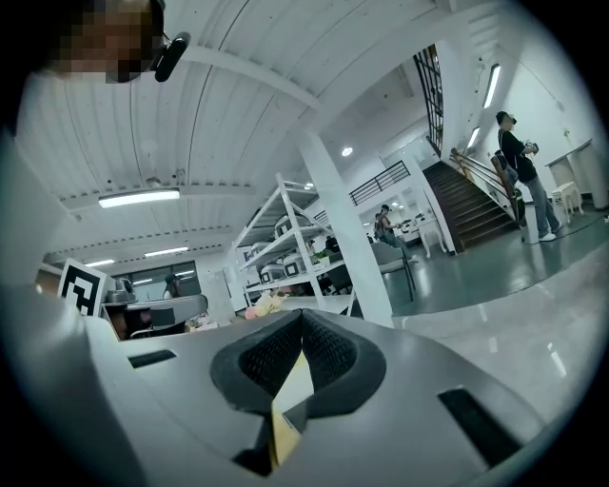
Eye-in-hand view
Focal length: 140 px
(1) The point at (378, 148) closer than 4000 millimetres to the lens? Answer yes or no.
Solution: No.
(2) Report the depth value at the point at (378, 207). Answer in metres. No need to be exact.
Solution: 6.24 metres.
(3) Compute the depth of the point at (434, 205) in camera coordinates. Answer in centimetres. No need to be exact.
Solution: 220 centimetres.
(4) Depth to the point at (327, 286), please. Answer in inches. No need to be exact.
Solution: 95 inches.
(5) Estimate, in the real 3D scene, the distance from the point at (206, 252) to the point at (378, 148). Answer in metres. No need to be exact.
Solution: 8.71 metres.
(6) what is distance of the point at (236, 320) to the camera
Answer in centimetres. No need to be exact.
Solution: 415 centimetres.
